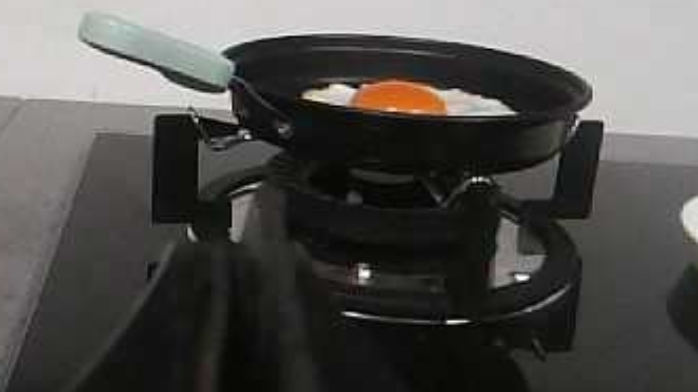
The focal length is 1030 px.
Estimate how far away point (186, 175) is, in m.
0.462
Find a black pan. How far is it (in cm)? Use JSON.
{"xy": [486, 142], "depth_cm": 39.3}
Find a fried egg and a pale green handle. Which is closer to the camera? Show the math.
Fried egg: pixel (401, 93), depth ≈ 45.7 cm
Pale green handle: pixel (190, 64), depth ≈ 38.9 cm
Compare the depths: 38.9 < 45.7
Closer: pale green handle
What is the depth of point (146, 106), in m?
0.749
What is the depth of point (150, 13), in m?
0.736
